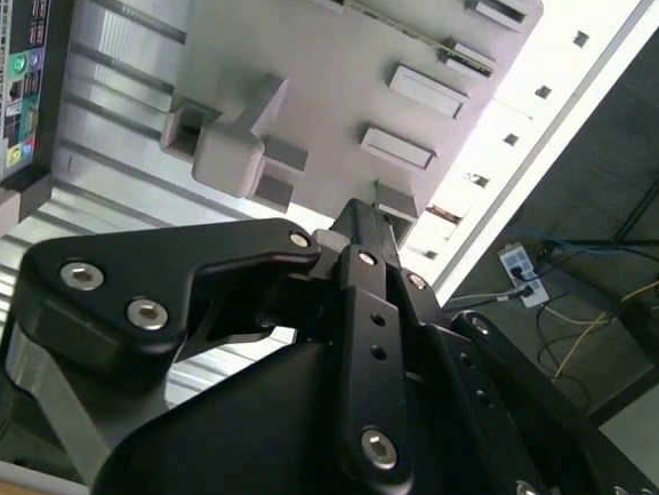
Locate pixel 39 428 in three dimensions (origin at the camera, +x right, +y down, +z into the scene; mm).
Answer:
(-52, 32, 80)

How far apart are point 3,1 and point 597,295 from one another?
1.518 metres

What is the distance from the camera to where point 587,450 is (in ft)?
0.289

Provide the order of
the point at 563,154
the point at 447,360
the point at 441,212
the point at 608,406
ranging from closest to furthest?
the point at 447,360
the point at 441,212
the point at 563,154
the point at 608,406

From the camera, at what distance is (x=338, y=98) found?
13.13 inches

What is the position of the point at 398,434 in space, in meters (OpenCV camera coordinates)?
(0.010, 0.028, 0.068)

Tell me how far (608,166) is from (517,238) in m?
0.299

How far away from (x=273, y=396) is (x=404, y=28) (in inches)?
11.56

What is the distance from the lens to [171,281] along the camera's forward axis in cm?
8.1

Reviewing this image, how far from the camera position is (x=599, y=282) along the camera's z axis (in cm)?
135.9

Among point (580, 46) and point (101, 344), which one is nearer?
point (101, 344)

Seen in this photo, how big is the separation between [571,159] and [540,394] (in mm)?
1276

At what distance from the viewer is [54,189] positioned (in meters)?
0.391

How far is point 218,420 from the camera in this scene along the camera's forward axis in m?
0.065

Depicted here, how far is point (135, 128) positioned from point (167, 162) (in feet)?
0.116

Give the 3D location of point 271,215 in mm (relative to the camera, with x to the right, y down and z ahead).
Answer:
(-51, -28, 400)

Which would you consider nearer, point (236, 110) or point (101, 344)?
point (101, 344)

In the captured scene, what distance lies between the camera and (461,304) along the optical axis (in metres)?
1.469

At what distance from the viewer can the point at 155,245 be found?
0.286 feet

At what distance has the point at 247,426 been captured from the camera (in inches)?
2.59

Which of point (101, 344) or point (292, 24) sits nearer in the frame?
point (101, 344)

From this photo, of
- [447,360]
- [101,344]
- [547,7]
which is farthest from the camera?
[547,7]

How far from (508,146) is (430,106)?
7.8 centimetres
